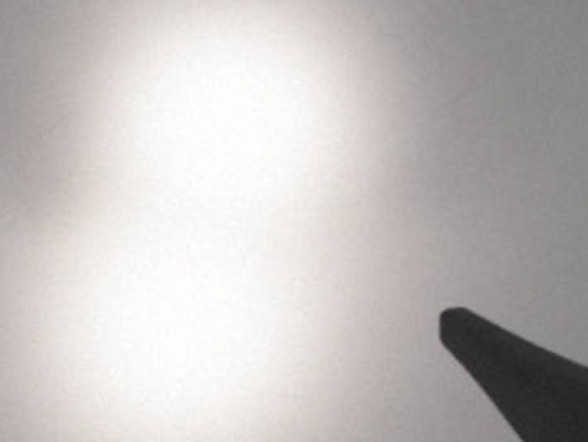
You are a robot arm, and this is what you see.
How far does the camera sit from the tray at (261, 150)? Measure in m. roughly 0.188 meters
Find the depth of point (412, 70). Measure in m. roughly 0.190 meters
Say the depth of point (17, 413). Measure in m. roughly 0.190 meters
Is point (259, 172) more distant from the camera than 0.29 meters? (yes/no) no
